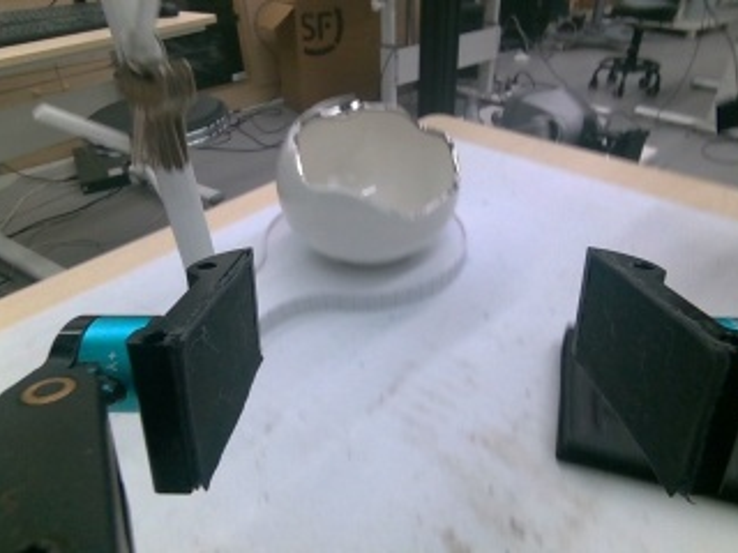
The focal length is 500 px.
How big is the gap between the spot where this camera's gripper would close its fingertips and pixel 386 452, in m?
0.174

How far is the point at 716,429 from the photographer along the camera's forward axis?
7.0 centimetres

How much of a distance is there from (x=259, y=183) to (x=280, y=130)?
23.37 inches

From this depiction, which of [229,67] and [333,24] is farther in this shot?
[229,67]

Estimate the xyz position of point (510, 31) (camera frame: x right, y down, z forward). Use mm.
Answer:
(996, -1728, 3493)

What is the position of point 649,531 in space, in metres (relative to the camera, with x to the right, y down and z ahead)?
(0.129, 0.117, 0.227)

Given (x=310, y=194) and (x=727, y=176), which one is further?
(x=727, y=176)

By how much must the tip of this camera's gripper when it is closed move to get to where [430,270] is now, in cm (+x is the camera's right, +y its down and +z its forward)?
(3.5, -1.2, 26.1)

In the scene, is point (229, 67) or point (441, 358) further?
point (229, 67)

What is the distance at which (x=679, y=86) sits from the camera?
2856mm

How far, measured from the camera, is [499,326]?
13.44 inches

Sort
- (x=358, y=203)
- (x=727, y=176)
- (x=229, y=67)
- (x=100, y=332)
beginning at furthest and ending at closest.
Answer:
(x=229, y=67)
(x=727, y=176)
(x=358, y=203)
(x=100, y=332)

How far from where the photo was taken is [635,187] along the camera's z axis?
1.734 feet

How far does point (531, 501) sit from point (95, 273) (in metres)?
0.368

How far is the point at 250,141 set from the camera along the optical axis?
238.2cm

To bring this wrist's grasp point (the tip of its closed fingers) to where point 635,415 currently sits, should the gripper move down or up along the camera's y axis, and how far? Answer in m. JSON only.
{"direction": "down", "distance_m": 0.017}

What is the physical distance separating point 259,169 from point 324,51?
79.7 centimetres

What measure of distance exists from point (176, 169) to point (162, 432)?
211 mm

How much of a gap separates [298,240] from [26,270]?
1.403m

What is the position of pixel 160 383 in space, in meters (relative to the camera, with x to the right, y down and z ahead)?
(-0.030, 0.015, 0.072)

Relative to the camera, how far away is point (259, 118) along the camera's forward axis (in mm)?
2640

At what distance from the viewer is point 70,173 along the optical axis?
213.6 centimetres

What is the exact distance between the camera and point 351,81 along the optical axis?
8.653ft

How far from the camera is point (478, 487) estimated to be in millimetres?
247

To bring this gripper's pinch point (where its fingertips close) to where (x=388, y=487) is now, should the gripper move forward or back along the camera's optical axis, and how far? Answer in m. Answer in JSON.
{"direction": "forward", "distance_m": 0.135}

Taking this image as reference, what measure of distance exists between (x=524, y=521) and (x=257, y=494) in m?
0.129

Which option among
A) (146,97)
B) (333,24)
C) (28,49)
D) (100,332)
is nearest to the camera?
(100,332)
